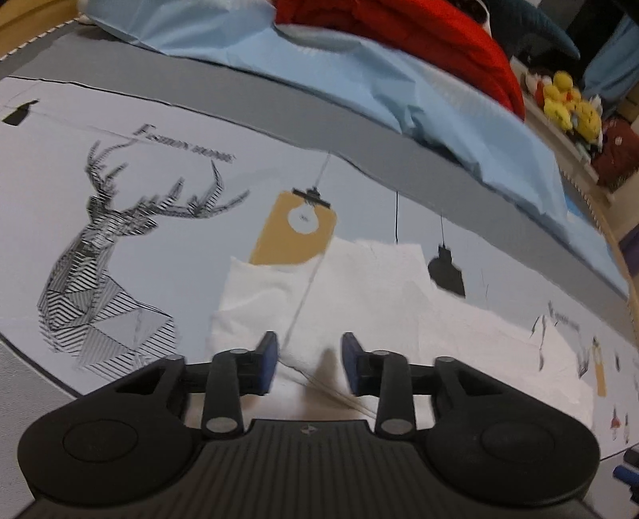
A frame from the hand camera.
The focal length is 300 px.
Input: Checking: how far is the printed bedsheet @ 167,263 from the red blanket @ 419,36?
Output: The distance separating the printed bedsheet @ 167,263 and the red blanket @ 419,36 is roughly 53.5 cm.
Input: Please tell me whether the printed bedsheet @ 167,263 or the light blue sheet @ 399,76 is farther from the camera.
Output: Measured from the camera, the farther of the printed bedsheet @ 167,263 and the light blue sheet @ 399,76 is the light blue sheet.
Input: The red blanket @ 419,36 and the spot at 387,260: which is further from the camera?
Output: When the red blanket @ 419,36 and the spot at 387,260 are compared by camera distance, the farther is the red blanket @ 419,36.
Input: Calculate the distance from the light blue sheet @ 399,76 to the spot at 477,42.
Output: The straight-line distance between the light blue sheet @ 399,76 and the spot at 477,42 is 17.5 cm.
